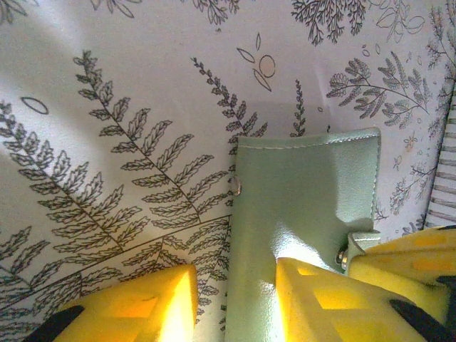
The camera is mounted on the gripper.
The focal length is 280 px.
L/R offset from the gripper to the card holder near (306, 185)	right: 26 mm
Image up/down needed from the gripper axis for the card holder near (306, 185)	up
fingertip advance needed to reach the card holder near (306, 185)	19 mm
